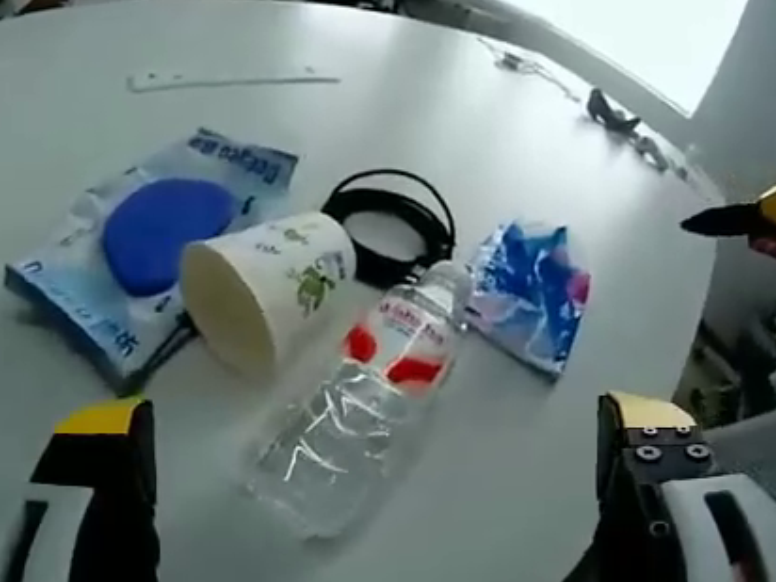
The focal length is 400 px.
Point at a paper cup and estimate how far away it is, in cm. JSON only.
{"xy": [264, 287], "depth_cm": 16.9}
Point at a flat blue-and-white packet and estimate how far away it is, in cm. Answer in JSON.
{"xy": [74, 283], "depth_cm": 18.9}
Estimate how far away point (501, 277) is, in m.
0.304
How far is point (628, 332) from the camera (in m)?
0.310
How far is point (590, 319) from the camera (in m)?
0.310
